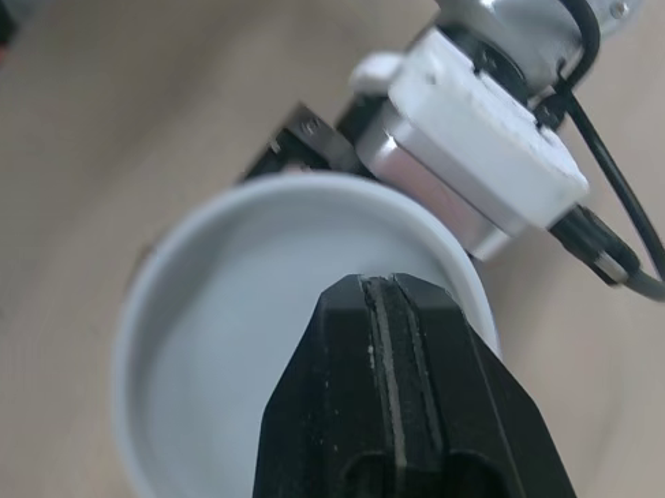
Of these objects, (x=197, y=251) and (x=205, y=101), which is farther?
(x=205, y=101)

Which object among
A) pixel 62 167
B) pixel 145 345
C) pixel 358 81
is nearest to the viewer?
pixel 145 345

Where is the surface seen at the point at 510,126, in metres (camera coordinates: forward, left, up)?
(0.108, -0.036, 0.025)

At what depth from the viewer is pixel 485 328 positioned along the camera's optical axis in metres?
0.100

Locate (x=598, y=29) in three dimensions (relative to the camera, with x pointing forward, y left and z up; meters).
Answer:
(0.183, -0.093, 0.077)

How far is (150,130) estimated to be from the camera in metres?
0.236

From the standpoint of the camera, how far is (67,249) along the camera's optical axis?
0.223m

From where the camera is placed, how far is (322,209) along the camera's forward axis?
98 millimetres

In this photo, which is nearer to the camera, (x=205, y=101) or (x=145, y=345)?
(x=145, y=345)

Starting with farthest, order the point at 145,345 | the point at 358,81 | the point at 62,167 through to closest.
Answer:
the point at 62,167 → the point at 358,81 → the point at 145,345

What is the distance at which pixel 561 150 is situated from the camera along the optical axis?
4.91 inches

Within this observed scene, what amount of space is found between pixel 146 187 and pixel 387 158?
15.2 centimetres

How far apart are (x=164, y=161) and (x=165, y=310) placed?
0.511 ft

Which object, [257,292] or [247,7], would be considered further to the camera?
[247,7]

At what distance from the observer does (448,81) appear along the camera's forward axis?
10.2 cm

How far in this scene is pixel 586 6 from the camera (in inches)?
6.98

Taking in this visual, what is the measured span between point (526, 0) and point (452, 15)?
2.5 centimetres

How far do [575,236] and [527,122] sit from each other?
37 millimetres

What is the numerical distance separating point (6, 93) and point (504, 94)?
0.216 metres

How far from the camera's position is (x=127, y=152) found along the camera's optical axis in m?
0.233

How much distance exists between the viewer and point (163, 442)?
92 millimetres

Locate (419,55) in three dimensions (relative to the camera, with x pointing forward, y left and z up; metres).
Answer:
(0.106, -0.018, 0.039)

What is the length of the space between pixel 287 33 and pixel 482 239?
17.5cm
